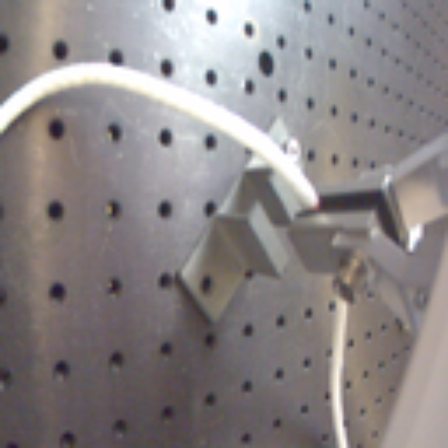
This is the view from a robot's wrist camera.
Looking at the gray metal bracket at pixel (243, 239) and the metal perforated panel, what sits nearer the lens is the metal perforated panel.
